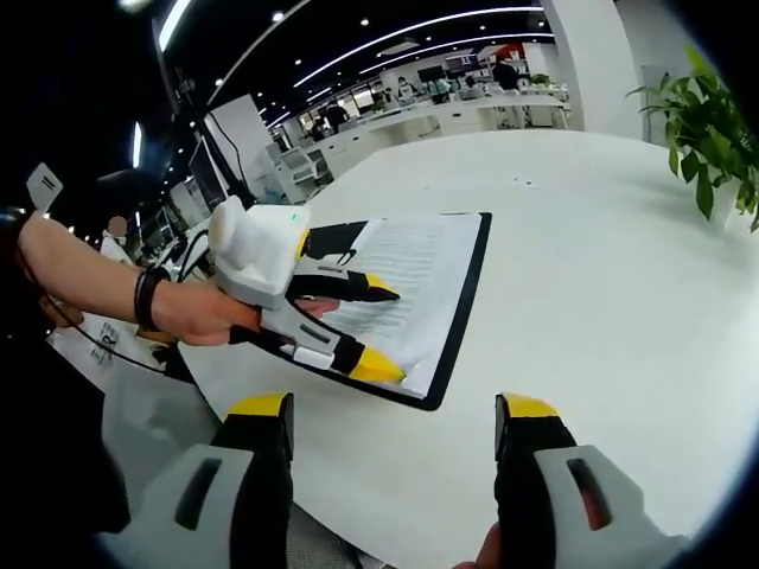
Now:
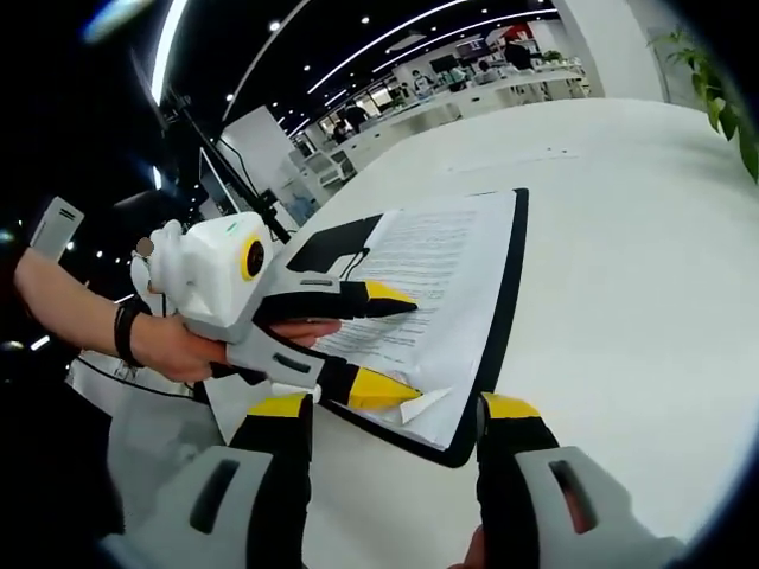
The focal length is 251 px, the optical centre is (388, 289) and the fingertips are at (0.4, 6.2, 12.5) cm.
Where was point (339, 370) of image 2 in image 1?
[351, 346]
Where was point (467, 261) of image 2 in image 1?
[438, 268]
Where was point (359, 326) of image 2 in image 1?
[353, 312]
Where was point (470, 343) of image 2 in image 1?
[439, 326]
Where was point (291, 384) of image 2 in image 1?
[314, 350]
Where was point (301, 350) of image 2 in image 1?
[321, 324]
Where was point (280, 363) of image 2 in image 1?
[305, 332]
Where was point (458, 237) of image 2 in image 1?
[431, 248]
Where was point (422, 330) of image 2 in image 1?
[404, 316]
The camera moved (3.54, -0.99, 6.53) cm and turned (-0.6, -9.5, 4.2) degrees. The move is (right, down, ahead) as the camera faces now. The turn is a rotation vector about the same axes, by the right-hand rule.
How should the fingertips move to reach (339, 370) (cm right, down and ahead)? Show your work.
In image 1: (351, 346)
Lens distortion: small
Corrected for the turn = (351, 346) rotated by (0.6, 9.5, -4.2) degrees = (397, 344)
Shift in x = 397 - 339 = 58 px
Pixels from centre = 397 - 388 = 9 px
Depth = (focal length * move right - pixels from centre * move ahead) / shift = (251 * 3.54 - 9 * 6.53) / 58 = (888.54 - 58.77) / 58 = 829.77 / 58 = 14.3 cm
Right of the camera: about -3.0 cm
Down from the camera: about 4.9 cm
From the fingertips = (right, down, depth) - fingertips = (-3.0, 4.9, 14.3) - (0.4, 6.2, 12.5) = (-3.4, -1.3, 1.8) cm
Between the fingers? no
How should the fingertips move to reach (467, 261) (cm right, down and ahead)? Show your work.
In image 1: (438, 268)
Lens distortion: too large to triangulate
Depth by eye: about 23.4 cm
Right of the camera: about 7.7 cm
Down from the camera: about -2.7 cm
From the fingertips = (right, down, depth) - fingertips = (7.7, -2.7, 23.4) - (0.4, 6.2, 12.5) = (7.3, -8.9, 10.9) cm
Between the fingers? no
